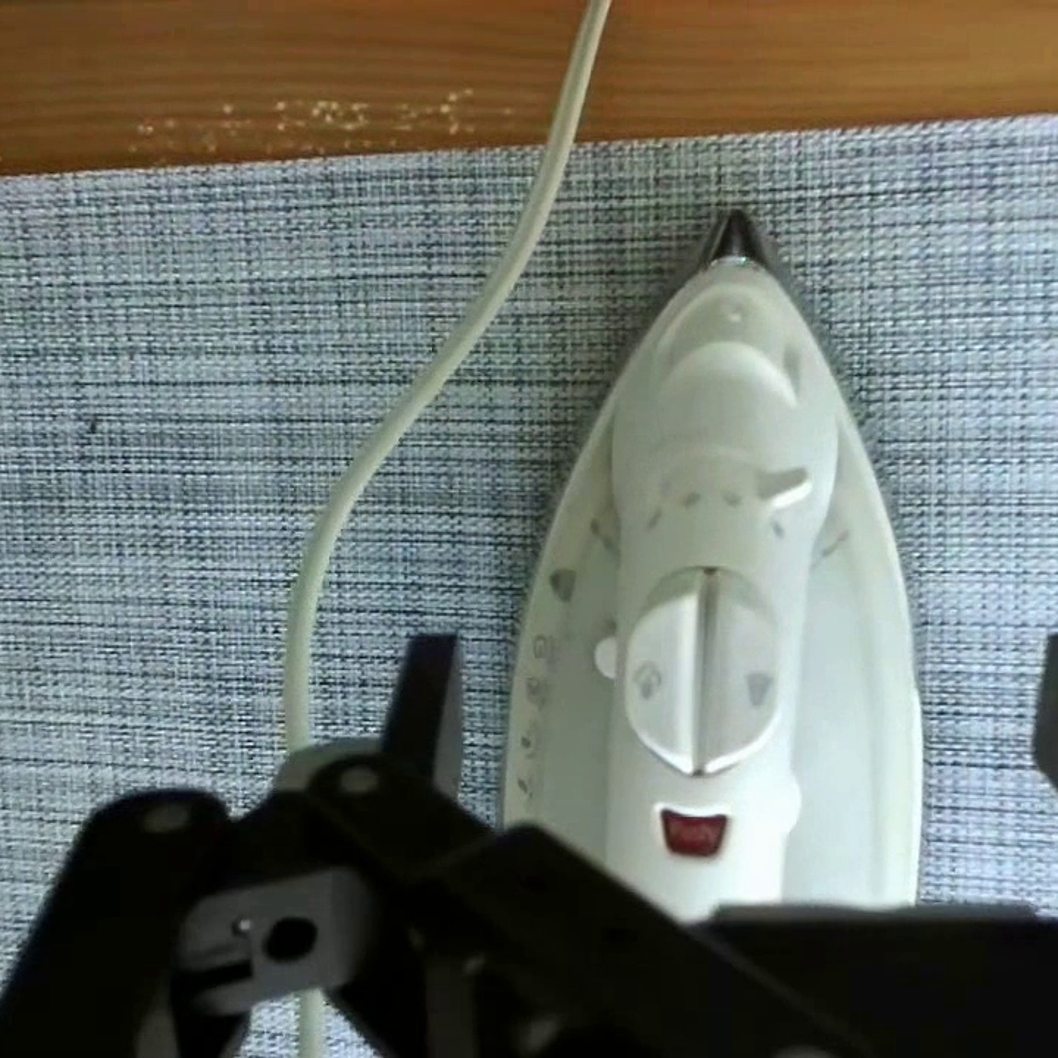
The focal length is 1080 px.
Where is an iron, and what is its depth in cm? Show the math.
Location: (853, 660)
Opposite edges: (538, 565), (901, 565)
Span in the image = 901 - 538 = 363 px
Real span ≈ 9.0 cm
Distance = focal length · real span / span in the image = 1080 · 9.0 / 363 = 26.8 cm
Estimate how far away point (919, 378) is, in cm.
28.0
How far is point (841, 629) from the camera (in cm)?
26.0
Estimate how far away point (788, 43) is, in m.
0.276
